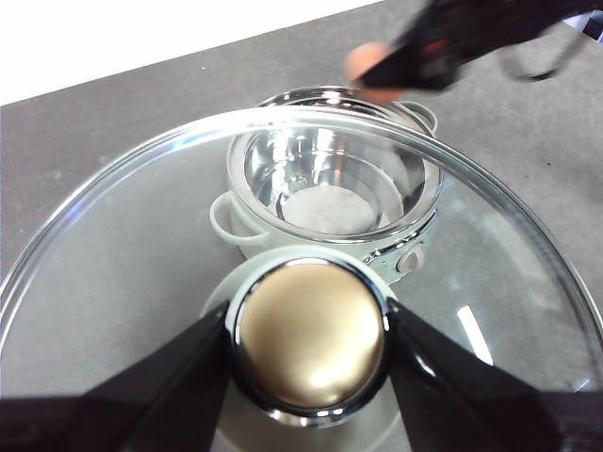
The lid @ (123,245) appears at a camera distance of 546 millimetres.
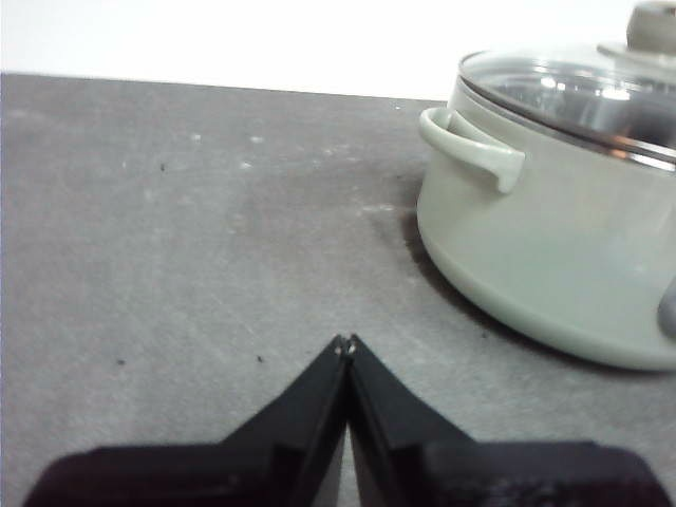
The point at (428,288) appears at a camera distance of 348 millimetres.
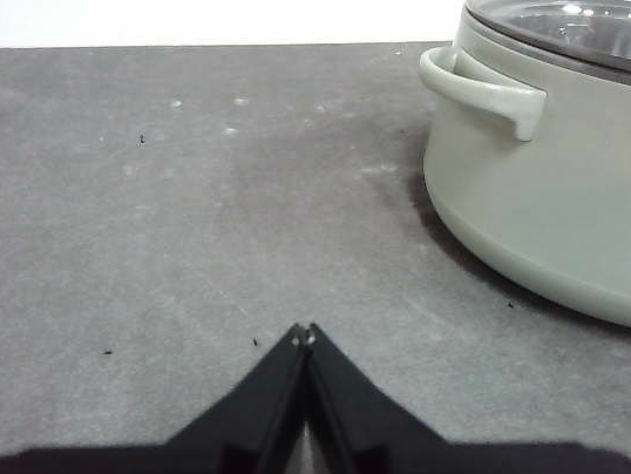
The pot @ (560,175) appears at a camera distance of 250 millimetres.
